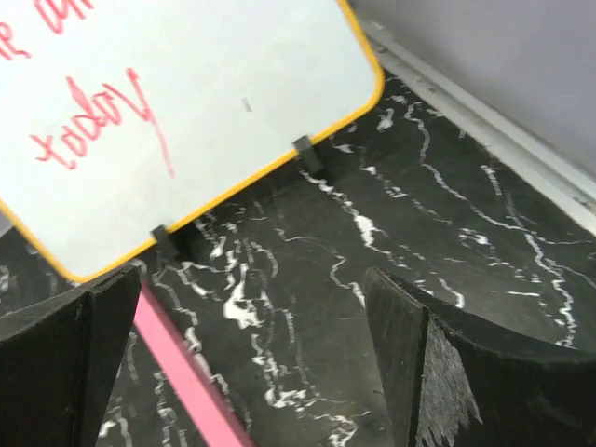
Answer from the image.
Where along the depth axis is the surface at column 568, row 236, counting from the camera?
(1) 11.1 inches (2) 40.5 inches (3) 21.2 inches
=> (1) 11.1 inches
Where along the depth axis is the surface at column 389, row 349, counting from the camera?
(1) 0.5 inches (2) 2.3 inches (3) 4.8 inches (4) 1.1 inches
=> (3) 4.8 inches
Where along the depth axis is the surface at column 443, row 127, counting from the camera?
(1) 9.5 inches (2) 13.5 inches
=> (2) 13.5 inches
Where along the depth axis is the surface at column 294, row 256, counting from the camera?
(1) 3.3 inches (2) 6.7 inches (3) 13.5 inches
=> (3) 13.5 inches
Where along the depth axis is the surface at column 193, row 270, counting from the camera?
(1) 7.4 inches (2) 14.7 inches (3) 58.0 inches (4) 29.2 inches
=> (2) 14.7 inches
